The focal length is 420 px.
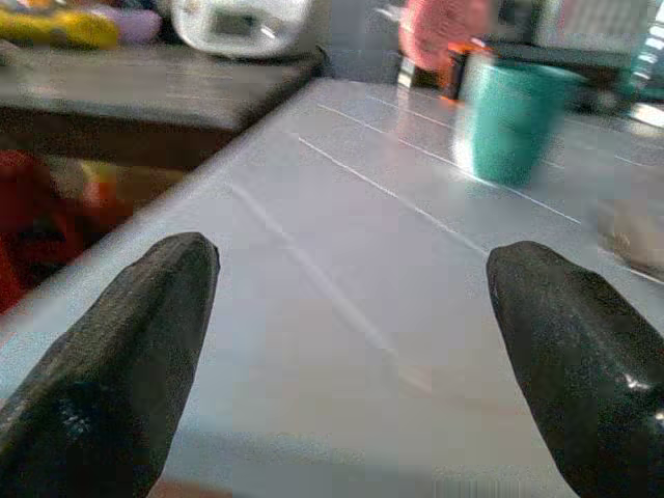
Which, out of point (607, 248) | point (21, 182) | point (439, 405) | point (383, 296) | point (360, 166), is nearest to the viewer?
point (439, 405)

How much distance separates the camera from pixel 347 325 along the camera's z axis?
0.195m

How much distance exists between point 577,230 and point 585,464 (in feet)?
0.873

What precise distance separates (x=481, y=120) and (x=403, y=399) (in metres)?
0.266

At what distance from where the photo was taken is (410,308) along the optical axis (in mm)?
209

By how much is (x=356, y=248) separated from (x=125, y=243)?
0.136 m

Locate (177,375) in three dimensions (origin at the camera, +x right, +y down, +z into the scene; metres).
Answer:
(-0.028, 0.024, 0.075)

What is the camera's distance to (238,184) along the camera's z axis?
330 millimetres

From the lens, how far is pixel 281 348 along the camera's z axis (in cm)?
17.8

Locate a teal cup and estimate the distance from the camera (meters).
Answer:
[513,119], 0.324 meters

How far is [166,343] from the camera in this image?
71 mm

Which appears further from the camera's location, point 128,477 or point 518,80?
point 518,80

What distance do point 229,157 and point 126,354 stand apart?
1.124 ft

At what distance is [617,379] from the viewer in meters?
0.060

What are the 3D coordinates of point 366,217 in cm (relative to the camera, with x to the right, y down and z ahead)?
(2.4, -1.7, 29.3)

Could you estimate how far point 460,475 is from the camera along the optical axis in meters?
0.132

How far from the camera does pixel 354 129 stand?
0.487 m

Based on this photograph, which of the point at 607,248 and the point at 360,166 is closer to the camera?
the point at 607,248
